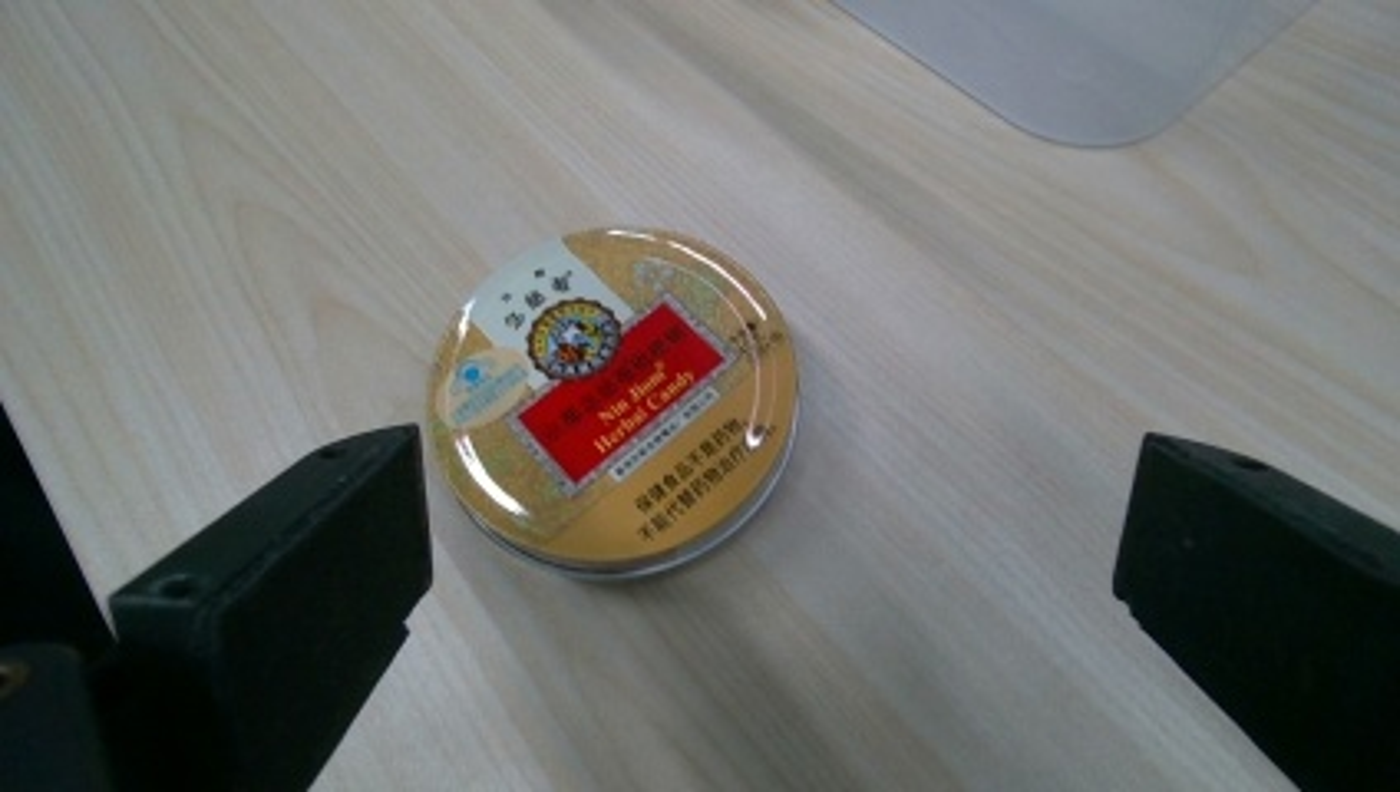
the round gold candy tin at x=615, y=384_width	3 in.
